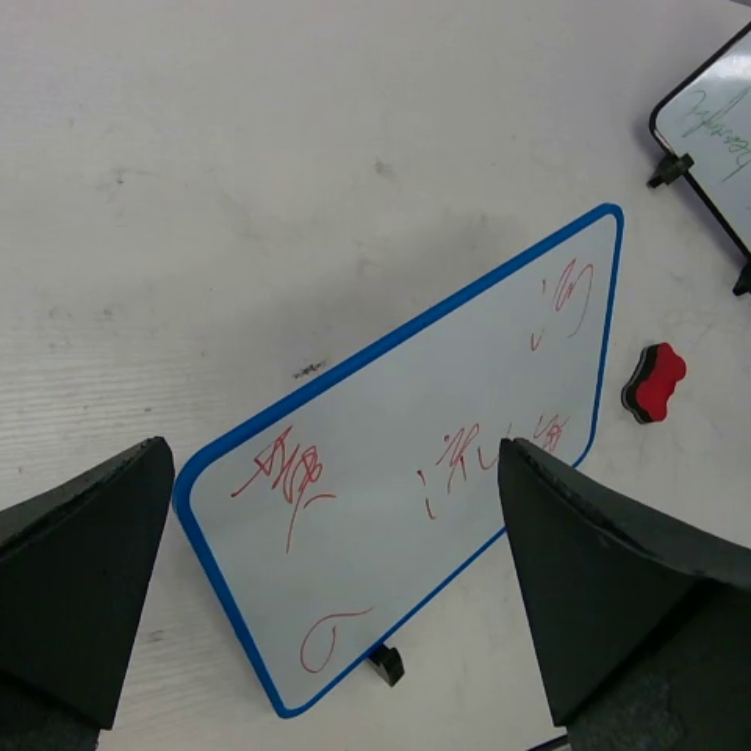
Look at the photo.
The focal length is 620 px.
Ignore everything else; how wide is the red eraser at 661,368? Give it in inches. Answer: around 1.4 in
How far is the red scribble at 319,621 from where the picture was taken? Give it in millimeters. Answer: around 325 mm
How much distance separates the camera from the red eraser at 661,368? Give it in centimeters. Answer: around 53.5 cm
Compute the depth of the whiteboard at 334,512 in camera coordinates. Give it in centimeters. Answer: around 29.4 cm
